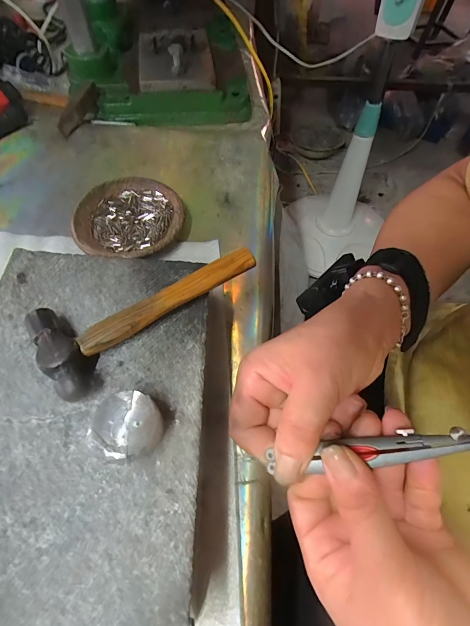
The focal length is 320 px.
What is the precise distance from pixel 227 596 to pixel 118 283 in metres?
0.212

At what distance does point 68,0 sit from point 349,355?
1.777 feet

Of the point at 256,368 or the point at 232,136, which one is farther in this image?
the point at 232,136

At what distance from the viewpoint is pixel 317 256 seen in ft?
3.133

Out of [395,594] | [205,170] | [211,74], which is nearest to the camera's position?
[395,594]

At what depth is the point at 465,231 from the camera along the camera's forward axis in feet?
0.855

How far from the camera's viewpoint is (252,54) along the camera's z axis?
588 millimetres

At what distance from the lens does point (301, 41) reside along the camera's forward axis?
145.1 cm

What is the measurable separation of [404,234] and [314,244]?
71.9 cm

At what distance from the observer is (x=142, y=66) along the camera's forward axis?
439 mm

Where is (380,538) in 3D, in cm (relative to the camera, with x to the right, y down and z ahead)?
(6.3, 9.9, 13.8)

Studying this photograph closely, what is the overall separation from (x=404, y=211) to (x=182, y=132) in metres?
0.314

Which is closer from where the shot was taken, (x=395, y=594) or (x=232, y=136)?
(x=395, y=594)

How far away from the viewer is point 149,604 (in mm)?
147

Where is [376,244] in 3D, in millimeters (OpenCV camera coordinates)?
(122, -59, 272)

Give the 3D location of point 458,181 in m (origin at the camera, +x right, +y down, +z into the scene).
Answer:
(0.197, -0.116, 0.277)

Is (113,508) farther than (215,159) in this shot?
No

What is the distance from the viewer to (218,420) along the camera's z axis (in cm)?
24.3

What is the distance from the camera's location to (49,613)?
14.4 centimetres

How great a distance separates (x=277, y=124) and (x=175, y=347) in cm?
113.7

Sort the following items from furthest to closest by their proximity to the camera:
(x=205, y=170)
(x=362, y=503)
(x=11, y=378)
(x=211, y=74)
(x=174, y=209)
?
1. (x=211, y=74)
2. (x=205, y=170)
3. (x=174, y=209)
4. (x=11, y=378)
5. (x=362, y=503)

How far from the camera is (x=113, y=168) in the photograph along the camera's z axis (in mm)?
384

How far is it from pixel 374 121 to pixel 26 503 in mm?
905
